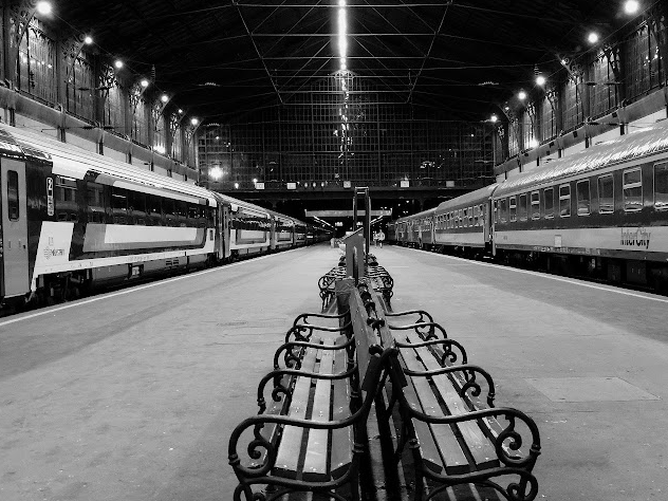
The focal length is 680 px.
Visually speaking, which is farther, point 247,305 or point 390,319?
point 247,305

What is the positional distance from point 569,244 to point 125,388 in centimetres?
1662

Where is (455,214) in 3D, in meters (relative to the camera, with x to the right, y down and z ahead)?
(7.44, -2.24, 41.77)

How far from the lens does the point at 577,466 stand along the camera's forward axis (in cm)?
436

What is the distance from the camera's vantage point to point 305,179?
68.3 meters

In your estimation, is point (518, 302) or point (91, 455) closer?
point (91, 455)

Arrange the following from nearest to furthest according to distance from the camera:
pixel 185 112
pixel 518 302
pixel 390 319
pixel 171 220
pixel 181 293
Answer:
pixel 390 319 < pixel 518 302 < pixel 181 293 < pixel 171 220 < pixel 185 112

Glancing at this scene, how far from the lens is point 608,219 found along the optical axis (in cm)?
1726

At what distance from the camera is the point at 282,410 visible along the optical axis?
456 centimetres

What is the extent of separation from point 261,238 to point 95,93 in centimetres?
1478

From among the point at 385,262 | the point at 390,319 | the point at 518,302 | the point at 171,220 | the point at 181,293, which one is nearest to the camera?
the point at 390,319

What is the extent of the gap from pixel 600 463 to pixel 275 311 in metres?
8.86

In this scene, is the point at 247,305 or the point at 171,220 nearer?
the point at 247,305

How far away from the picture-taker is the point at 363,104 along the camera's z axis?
6715cm

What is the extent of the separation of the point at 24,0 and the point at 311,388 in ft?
104

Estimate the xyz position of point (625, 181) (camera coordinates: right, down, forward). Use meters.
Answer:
(7.01, -1.67, 16.36)

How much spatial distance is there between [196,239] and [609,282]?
1630cm

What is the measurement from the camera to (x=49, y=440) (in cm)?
501

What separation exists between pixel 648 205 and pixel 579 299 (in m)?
3.09

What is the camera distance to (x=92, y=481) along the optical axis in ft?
13.7

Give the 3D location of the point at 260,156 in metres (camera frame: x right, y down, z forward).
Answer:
(-7.39, -9.40, 68.25)

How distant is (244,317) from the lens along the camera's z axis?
11.9 metres

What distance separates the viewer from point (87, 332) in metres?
10.4
